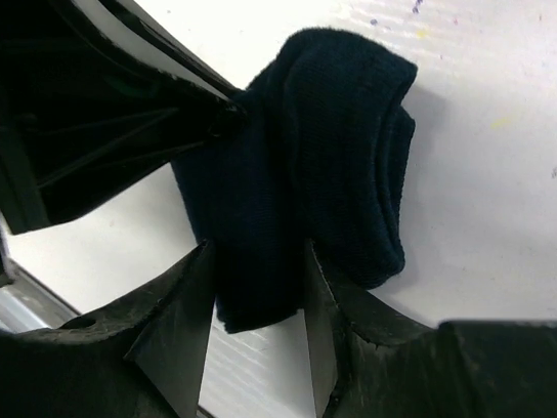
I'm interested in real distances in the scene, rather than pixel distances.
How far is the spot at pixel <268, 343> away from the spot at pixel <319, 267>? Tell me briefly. Estimated: 6.1 cm.
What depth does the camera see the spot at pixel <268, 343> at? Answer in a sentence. The camera is 16.2 cm from the spot at pixel <268, 343>.
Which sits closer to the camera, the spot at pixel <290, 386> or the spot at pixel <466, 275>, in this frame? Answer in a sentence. The spot at pixel <466, 275> is nearer.
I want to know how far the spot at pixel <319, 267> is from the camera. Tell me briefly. 11.6 cm.
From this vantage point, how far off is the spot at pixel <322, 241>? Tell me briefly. Approximately 14.3 cm.
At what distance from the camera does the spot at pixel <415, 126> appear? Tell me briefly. Somewhere near 14.3 cm.
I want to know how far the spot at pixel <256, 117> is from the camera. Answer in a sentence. That's 15.2 cm.
